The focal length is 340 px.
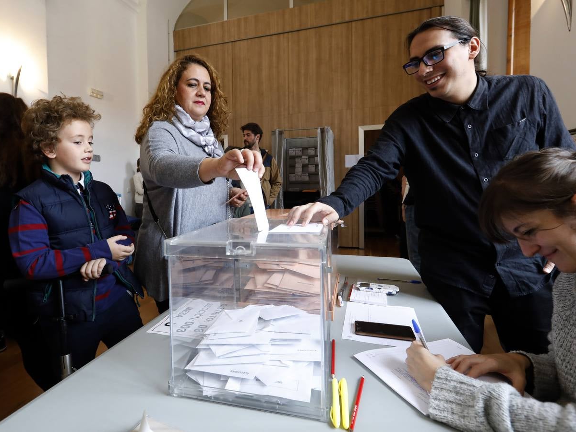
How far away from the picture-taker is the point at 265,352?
0.63 meters

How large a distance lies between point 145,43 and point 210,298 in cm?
598

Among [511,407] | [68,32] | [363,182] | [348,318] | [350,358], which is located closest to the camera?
[511,407]

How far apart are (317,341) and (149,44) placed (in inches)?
244

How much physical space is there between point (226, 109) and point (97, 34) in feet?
14.5

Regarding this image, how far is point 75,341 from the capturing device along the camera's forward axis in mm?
1101

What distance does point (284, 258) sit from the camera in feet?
1.94

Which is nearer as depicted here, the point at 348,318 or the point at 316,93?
the point at 348,318

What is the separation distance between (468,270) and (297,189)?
14.6 ft

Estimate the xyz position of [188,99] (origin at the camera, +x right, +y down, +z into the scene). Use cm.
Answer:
(-37, -43, 126)

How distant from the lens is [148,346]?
0.85 meters

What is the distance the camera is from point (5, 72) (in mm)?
3217

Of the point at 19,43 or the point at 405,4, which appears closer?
the point at 19,43

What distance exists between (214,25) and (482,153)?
597 centimetres

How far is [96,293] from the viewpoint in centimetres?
115

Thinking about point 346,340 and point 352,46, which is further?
point 352,46

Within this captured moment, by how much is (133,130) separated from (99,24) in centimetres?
148

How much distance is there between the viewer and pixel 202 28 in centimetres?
595

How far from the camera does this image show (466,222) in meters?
1.09

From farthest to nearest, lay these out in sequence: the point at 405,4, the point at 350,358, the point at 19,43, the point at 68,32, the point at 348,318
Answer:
the point at 405,4 → the point at 68,32 → the point at 19,43 → the point at 348,318 → the point at 350,358

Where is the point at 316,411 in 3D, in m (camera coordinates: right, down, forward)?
(0.05, 0.34, 0.59)

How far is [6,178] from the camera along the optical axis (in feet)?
4.14

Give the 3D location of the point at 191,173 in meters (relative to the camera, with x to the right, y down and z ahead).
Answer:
(-0.26, -0.12, 0.93)
